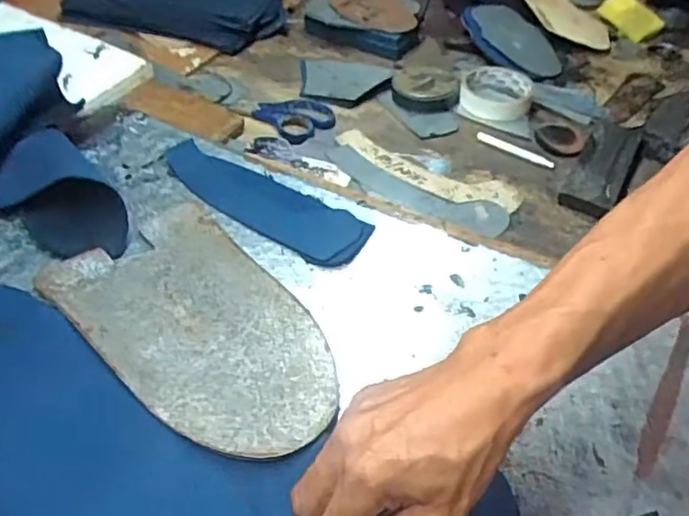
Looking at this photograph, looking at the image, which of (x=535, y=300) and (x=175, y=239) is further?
(x=175, y=239)

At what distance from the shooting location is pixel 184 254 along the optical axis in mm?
531

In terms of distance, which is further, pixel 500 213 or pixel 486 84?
pixel 486 84

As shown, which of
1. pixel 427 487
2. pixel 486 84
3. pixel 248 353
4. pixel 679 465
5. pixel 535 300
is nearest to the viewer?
pixel 427 487

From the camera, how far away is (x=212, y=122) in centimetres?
69.6

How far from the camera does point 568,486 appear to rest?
15.33 inches

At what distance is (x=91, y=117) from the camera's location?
0.676 metres

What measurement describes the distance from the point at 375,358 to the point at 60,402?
21.8 centimetres

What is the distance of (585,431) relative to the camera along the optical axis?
16.24 inches

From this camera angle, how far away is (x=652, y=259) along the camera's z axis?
0.319 metres

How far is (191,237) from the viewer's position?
21.59 inches

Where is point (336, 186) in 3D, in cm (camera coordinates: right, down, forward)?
(-0.8, -7.1, 62.2)

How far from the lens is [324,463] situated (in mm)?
327

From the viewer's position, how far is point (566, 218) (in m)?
0.602

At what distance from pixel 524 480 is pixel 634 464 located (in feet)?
0.235

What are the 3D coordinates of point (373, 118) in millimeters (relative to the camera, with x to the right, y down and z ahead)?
(33, -161, 724)

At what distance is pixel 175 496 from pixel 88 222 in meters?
0.267

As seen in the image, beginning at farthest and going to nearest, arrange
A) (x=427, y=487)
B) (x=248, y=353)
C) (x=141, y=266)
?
1. (x=141, y=266)
2. (x=248, y=353)
3. (x=427, y=487)

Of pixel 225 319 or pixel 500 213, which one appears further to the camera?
pixel 500 213

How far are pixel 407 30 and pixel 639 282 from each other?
62.9 cm

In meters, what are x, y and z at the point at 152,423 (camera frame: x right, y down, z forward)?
(-0.127, 0.109, 0.413)

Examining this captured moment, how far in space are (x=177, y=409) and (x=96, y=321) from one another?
10.9 cm

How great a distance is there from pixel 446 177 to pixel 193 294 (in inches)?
11.46
